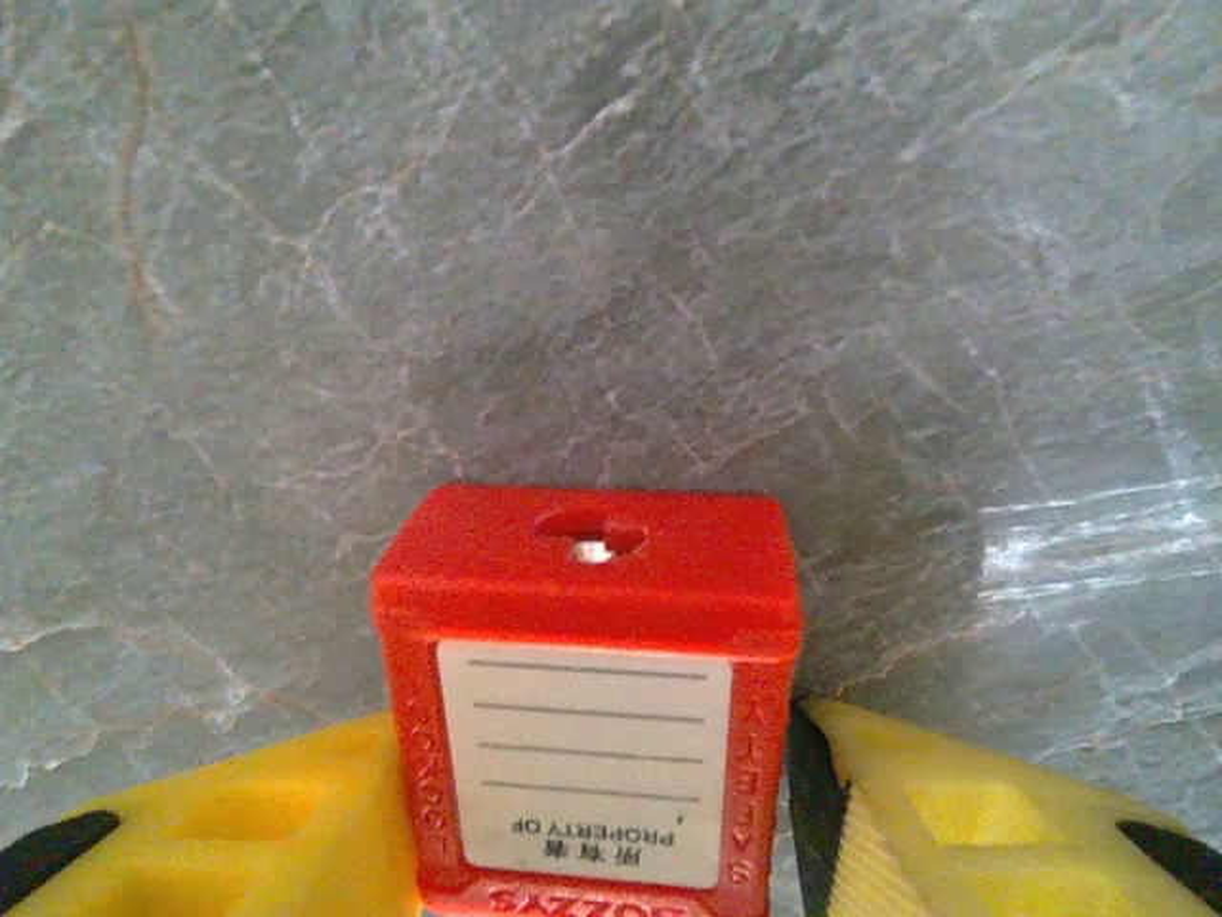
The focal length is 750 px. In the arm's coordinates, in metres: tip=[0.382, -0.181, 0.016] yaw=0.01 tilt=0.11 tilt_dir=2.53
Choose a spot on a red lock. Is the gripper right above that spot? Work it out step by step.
Red lock: pixel (592, 644)
Going straight down, the gripper lands at: (611, 738)
Error right in the picture ≈ 0.000 m
Error up in the picture ≈ 0.026 m
Picture right, in the arm's axes = (cos(yaw), sin(yaw)) = (cos(0.01), sin(0.01)) = (1.000, 0.010)
Picture up, in the arm's axes = (-sin(yaw), cos(yaw)) = (-0.010, 1.000)
Move = error right · picture right + error up · picture up = 0.000 · (1.000, 0.010) + 0.026 · (-0.010, 1.000) = (0.000, 0.026) m
New position = tip + move = (0.382, -0.181) + (0.000, 0.026) = (0.382, -0.155) m
Length of the move = √(0.000² + 0.026²) = 0.026 m
Lined up (within 0.02 m)? 0.026 ≥ 0.02, so no
